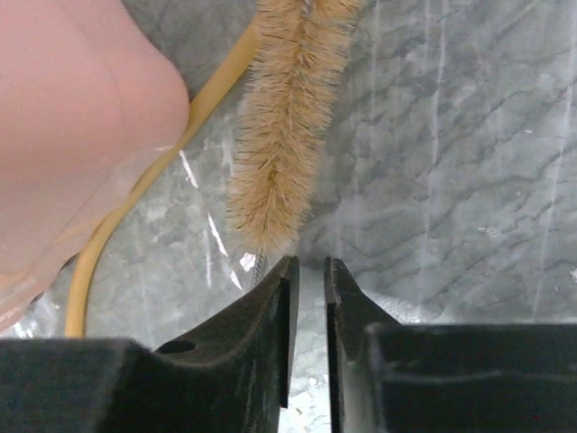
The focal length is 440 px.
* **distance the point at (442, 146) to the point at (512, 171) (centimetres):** 2.1
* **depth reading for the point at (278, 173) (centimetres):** 14.4
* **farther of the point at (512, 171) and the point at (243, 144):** point at (243, 144)
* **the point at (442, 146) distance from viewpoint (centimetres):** 12.6
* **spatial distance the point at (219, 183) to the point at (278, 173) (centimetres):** 2.9
